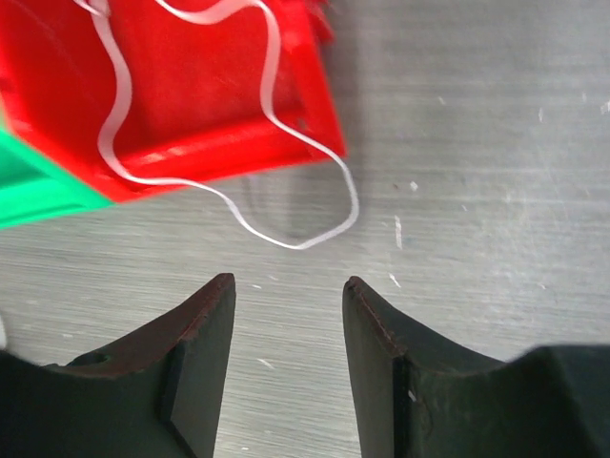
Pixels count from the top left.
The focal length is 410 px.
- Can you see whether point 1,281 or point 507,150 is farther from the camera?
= point 1,281
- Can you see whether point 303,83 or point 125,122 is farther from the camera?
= point 125,122
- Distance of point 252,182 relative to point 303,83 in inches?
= 3.6
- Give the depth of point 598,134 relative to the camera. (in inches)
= 7.3
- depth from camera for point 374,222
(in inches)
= 8.5
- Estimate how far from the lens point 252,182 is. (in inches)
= 8.8
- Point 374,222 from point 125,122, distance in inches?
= 5.4
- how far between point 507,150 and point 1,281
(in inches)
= 12.9
